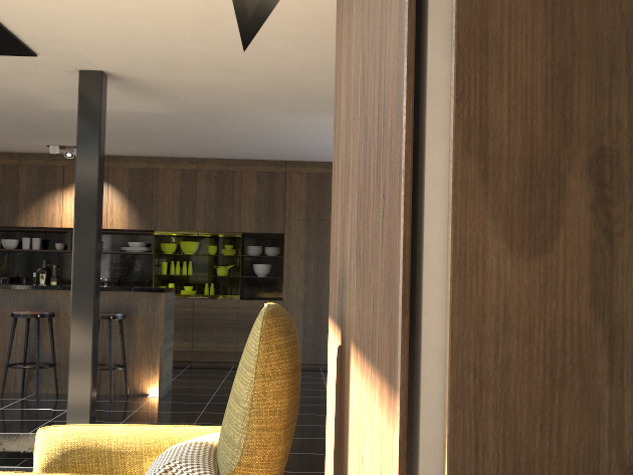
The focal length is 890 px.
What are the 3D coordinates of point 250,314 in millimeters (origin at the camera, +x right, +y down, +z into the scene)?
(-851, 1002, 11542)

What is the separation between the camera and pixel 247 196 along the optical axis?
11.6 metres

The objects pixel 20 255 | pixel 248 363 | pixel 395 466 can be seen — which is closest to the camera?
pixel 395 466

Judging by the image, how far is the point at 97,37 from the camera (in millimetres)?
5789

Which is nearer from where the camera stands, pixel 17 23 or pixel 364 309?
pixel 364 309

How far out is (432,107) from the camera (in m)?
1.20

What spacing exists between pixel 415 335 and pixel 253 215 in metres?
10.4

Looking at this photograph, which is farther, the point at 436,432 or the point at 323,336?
the point at 323,336

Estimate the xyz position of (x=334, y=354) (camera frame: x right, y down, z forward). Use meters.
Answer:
(0.06, 0.40, 3.02)

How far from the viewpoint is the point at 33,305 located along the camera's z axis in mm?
8617

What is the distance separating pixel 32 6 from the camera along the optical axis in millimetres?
5146

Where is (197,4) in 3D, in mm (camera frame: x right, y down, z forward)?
(-668, -1309, 5019)

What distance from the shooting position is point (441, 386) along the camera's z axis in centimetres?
119

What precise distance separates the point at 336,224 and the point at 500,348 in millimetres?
1971

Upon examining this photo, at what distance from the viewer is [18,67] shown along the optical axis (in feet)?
22.0

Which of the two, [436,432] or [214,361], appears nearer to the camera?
[436,432]

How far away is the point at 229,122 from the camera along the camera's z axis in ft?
29.0

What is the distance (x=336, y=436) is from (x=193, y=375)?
7.89 metres

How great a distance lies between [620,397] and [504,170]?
1.10ft

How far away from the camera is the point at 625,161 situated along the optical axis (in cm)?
119

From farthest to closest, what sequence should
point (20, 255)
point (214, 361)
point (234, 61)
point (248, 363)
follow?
point (20, 255), point (214, 361), point (234, 61), point (248, 363)

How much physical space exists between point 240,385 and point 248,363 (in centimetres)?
7

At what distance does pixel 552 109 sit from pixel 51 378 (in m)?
8.08
